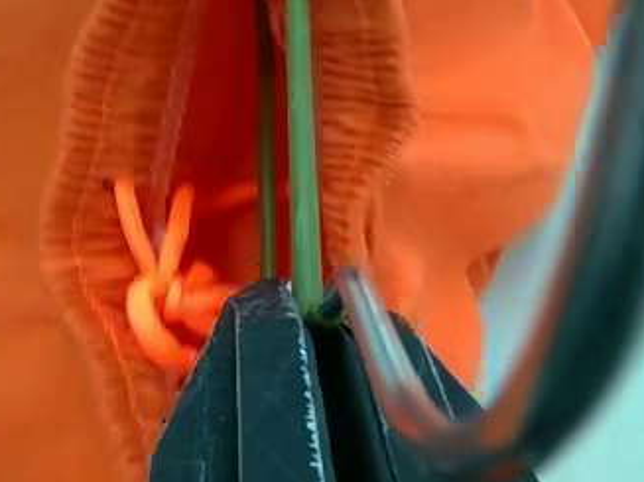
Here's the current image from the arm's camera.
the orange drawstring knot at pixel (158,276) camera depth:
0.117 m.
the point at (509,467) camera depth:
0.068 m.
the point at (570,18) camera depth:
0.225 m.
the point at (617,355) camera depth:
0.069 m.
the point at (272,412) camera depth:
0.067 m.
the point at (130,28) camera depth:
0.114 m.
